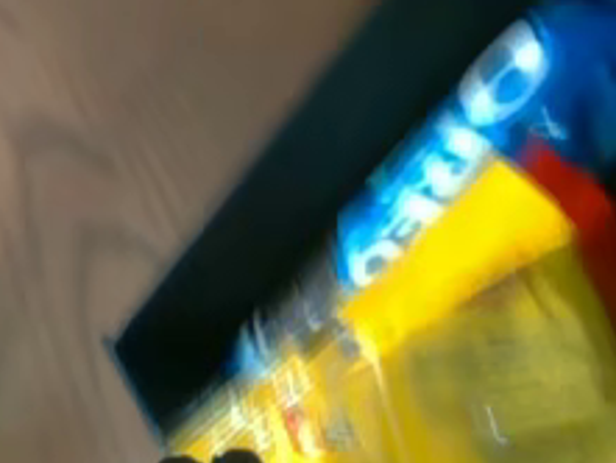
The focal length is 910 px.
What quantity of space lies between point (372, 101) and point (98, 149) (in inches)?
8.15

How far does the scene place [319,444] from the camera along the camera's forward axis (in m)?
0.19

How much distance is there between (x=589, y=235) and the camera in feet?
0.76

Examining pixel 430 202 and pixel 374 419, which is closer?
pixel 374 419

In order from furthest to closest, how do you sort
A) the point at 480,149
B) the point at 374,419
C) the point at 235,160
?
the point at 235,160
the point at 480,149
the point at 374,419

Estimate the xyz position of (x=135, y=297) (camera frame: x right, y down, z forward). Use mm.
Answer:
(-77, 29, 398)

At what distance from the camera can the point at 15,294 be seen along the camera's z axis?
455 millimetres

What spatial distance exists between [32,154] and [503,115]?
29.6cm

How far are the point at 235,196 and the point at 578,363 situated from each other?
0.11 meters

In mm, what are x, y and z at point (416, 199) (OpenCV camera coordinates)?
(31, -10, 269)

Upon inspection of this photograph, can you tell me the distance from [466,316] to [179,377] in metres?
0.12

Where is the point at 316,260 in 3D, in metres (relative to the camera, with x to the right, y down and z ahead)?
(0.002, 0.009, 0.293)

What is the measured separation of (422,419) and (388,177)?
0.367 feet

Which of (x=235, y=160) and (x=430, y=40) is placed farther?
(x=235, y=160)

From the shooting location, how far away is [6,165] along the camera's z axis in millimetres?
489

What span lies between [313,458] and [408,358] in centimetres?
2.9

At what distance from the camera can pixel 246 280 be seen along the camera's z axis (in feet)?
0.95

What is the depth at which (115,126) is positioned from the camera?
0.43 metres

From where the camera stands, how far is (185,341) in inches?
11.55

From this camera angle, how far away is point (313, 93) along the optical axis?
0.26 m

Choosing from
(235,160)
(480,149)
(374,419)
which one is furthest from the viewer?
(235,160)

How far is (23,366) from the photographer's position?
436mm
